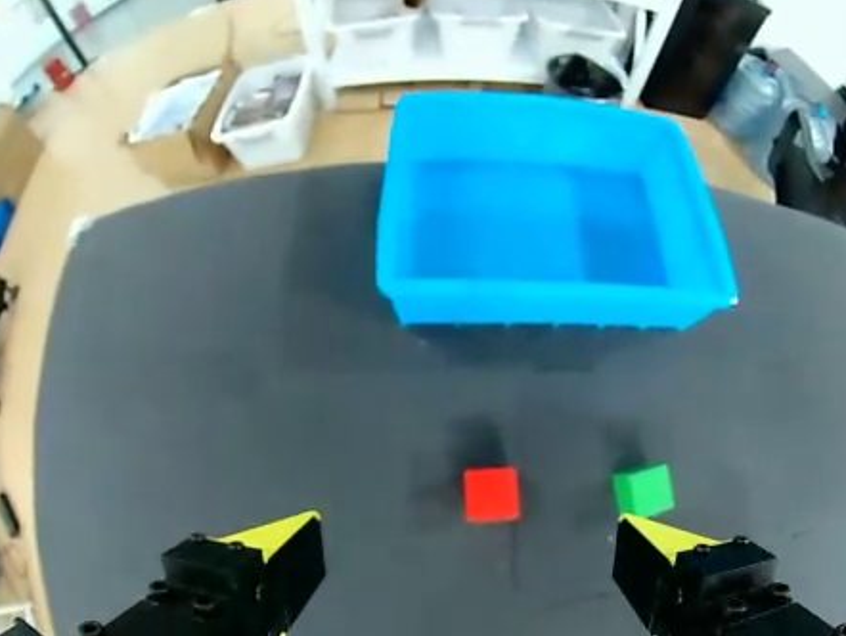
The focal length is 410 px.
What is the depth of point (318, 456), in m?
0.25
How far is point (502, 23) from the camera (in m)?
0.91
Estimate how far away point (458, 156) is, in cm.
30.5
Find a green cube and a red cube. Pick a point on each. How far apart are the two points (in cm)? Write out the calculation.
Green cube: at (644, 489), depth ≈ 23.3 cm
Red cube: at (490, 495), depth ≈ 22.8 cm
Offset in the image plane ≈ 9.9 cm
Depth offset = 23.3 - 22.8 = 0.5 cm
Total distance = sqrt(offset in the image plane^2 + depth offset^2) = sqrt(9.9^2 + 0.5^2) = 9.9 cm
